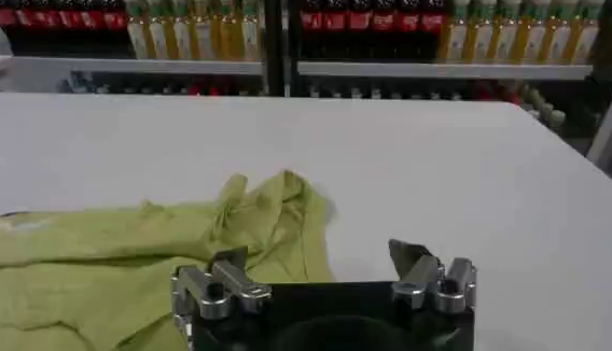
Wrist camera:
[request] Estimate depth: the fabric at (124,279). Answer in a sentence.
[reply] Along the camera's viewing axis, the fabric at (124,279) is 29.9 cm out.
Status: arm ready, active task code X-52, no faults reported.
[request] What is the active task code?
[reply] The code is X-52.
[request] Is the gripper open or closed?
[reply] The gripper is open.
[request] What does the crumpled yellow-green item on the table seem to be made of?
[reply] It seems to be made of soft fabric.
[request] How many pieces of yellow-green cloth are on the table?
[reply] One
